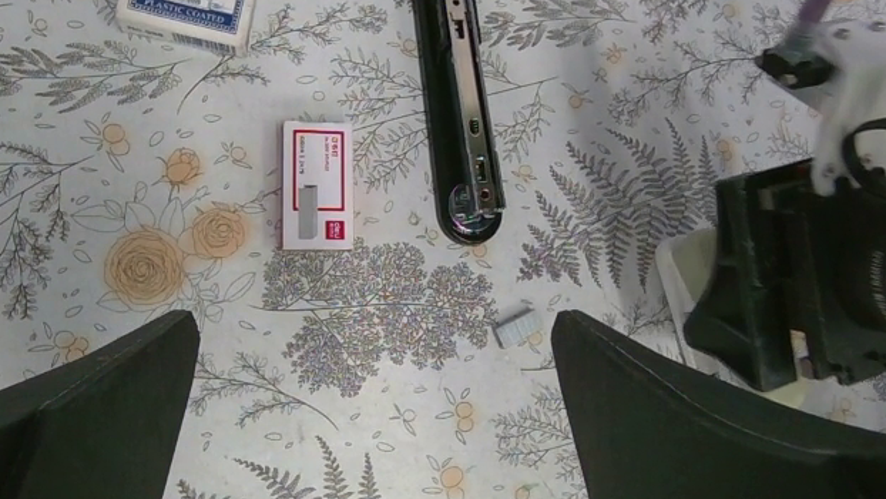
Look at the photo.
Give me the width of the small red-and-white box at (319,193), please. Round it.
4 cm

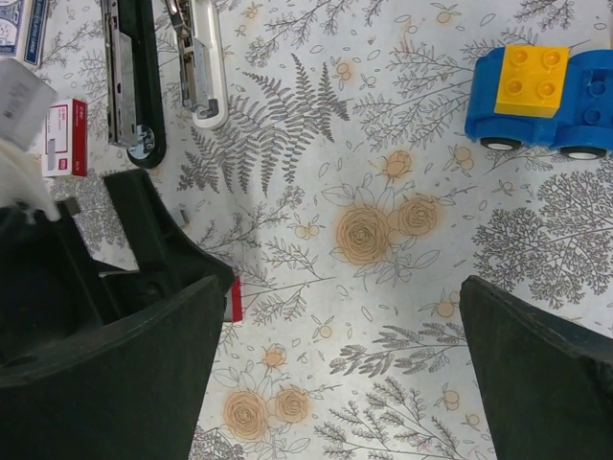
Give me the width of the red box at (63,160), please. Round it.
4 cm

